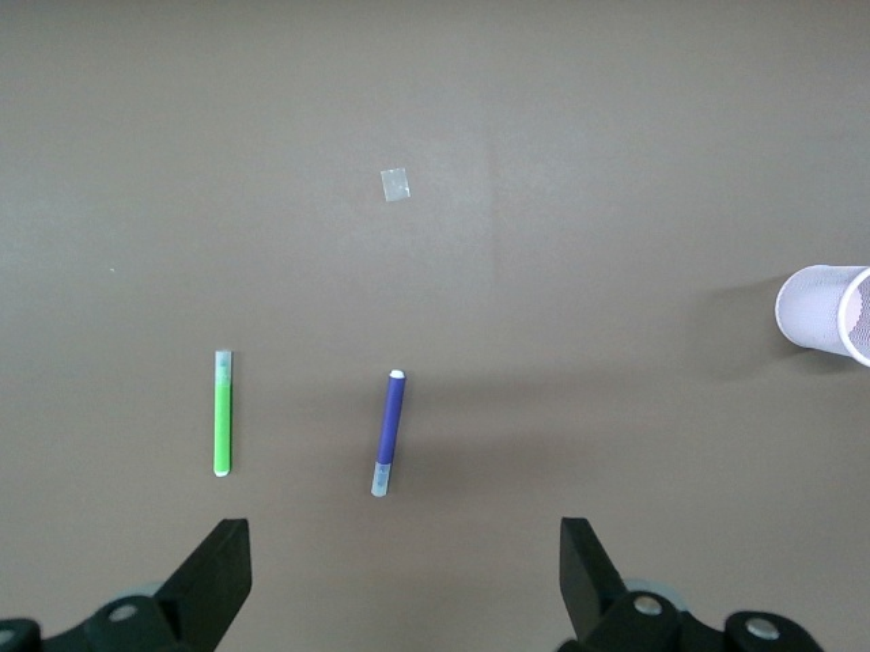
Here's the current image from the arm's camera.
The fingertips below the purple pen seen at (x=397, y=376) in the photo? Yes.
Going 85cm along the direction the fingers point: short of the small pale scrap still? No.
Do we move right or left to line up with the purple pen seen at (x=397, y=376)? Left.
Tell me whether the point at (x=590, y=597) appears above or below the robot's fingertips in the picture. Below.
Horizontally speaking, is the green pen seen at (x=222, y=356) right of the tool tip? No.
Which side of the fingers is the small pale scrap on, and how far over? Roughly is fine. Left: 3cm.
